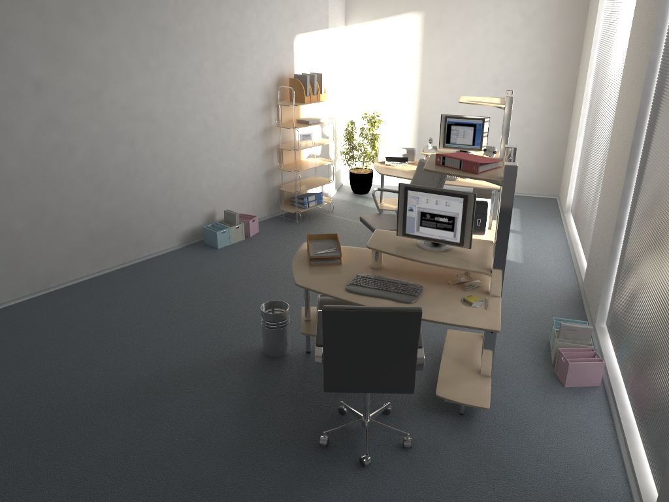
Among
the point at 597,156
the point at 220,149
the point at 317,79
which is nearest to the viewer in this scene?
the point at 597,156

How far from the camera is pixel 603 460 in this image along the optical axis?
332 cm

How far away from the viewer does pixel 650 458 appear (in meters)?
3.15

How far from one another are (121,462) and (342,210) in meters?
4.58

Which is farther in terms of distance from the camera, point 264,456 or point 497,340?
point 497,340

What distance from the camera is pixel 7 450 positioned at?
11.1 ft

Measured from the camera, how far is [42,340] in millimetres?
4507

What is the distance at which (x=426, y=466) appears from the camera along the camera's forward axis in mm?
3274

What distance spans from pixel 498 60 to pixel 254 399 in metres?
5.59

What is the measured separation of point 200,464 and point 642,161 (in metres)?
3.48

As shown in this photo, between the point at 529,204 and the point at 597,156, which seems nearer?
the point at 597,156

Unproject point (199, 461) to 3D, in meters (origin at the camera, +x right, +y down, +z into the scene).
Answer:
(-0.77, 1.20, 3.31)

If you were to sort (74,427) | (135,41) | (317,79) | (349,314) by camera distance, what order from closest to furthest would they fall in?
(349,314), (74,427), (135,41), (317,79)

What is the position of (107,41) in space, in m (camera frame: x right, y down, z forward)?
(-1.99, -1.84, 5.09)

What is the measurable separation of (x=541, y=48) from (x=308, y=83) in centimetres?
302

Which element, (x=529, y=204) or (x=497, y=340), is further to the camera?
(x=529, y=204)

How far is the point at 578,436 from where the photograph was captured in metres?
3.50

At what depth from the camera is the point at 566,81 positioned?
727 centimetres

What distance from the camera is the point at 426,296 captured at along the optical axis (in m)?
3.60

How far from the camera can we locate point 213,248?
620 centimetres

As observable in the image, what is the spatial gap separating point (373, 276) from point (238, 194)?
3252 mm

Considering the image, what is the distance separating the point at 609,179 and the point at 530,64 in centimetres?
320

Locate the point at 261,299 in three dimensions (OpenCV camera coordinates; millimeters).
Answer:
(-652, 426, 5140)
